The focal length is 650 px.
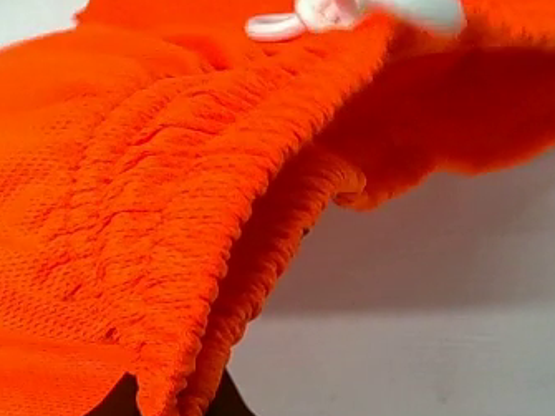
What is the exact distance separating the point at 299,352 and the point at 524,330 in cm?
12.9

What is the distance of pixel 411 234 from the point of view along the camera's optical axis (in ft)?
1.184

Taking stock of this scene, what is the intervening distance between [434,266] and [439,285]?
0.011m

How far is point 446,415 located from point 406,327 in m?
0.051

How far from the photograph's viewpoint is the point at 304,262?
393 millimetres

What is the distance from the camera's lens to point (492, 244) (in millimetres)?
341

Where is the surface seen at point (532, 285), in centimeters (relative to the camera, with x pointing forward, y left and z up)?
(33.1, -12.5, -3.9)

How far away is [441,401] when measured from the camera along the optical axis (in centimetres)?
35.1

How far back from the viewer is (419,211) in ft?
1.176

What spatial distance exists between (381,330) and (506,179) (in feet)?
0.338

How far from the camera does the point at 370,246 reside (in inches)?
14.67

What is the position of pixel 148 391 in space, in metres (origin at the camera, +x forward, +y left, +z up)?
(0.108, 0.022, -0.032)

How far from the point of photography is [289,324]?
15.66 inches

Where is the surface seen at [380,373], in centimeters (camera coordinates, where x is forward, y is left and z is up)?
(36.8, -5.8, -9.4)

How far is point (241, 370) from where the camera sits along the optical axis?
414mm

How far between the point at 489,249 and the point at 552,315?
4.4 cm

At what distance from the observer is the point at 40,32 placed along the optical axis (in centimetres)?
50.7
